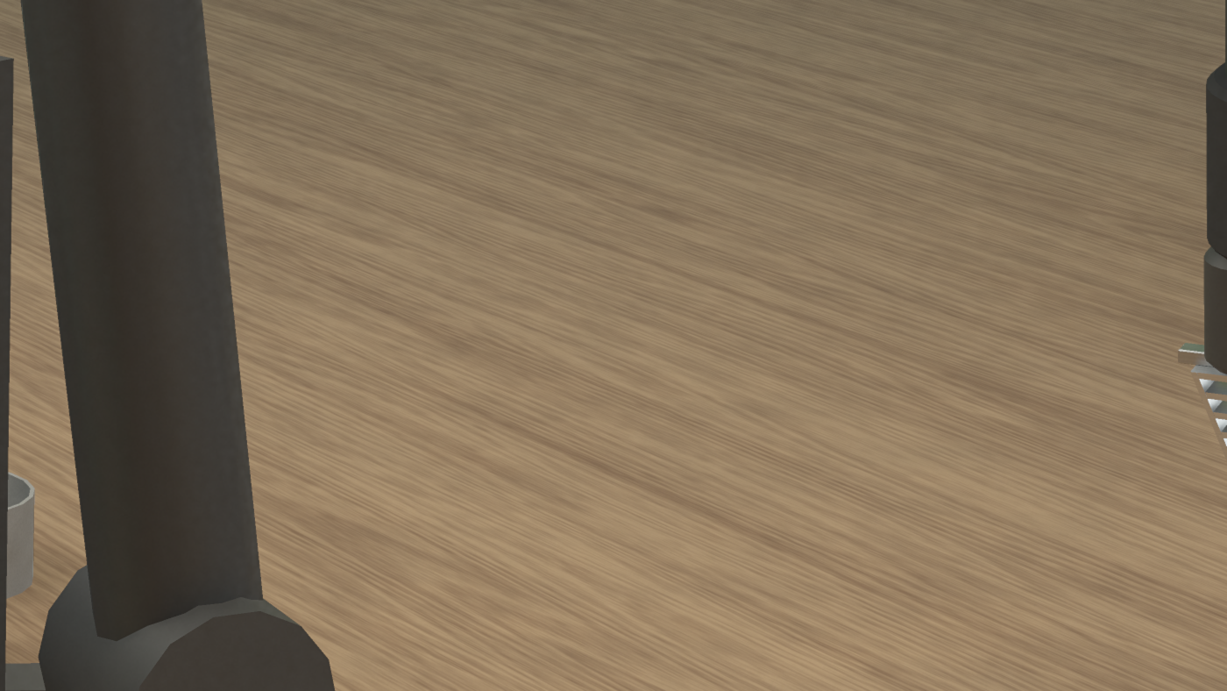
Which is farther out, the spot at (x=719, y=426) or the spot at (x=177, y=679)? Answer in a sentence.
The spot at (x=719, y=426) is further away.
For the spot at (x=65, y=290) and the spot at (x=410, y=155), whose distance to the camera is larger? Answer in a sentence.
It would be the spot at (x=410, y=155).
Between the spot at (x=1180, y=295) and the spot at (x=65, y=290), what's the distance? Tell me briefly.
About 1.39m.
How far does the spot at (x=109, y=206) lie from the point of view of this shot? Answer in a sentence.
It's about 1.20m away.
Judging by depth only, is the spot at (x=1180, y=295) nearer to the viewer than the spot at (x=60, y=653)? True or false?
False.
